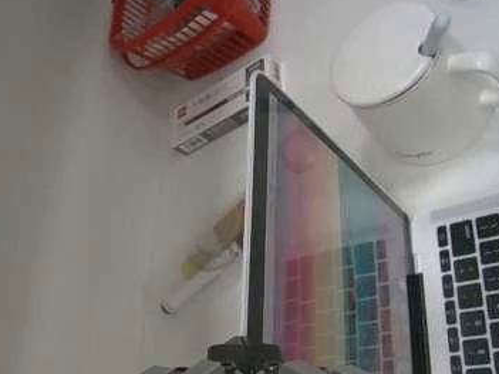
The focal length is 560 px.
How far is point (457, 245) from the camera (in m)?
0.391
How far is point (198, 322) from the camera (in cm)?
55.7
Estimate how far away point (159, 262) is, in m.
0.629
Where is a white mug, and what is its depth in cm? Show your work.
Pixel: (427, 107)
Edges: (363, 23), (477, 137)
Apparent size = sqrt((477 - 363)^2 + (137 - 23)^2) = 161 px
True size ≈ 11.9 cm
Depth = focal length * true size / apparent size = 560 * 11.9 / 161 = 41.4 cm
